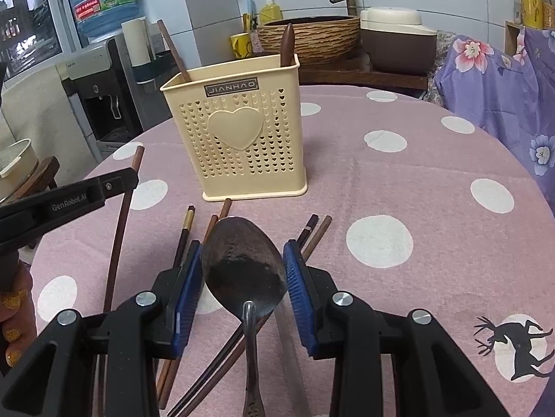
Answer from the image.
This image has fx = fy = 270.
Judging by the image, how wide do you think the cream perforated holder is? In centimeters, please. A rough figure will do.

Roughly 13 centimetres.

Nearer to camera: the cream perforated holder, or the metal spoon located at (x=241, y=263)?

The metal spoon.

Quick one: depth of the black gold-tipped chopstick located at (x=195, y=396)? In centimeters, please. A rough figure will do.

Roughly 15 centimetres.

